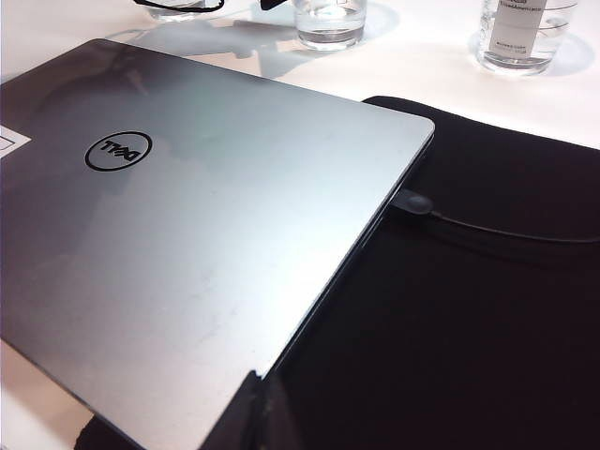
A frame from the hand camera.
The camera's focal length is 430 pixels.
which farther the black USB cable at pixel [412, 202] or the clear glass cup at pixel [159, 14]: clear glass cup
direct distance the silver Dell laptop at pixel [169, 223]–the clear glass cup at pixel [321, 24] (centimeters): 25.1
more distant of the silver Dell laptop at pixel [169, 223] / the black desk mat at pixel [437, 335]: silver Dell laptop
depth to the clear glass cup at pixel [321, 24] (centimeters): 37.5
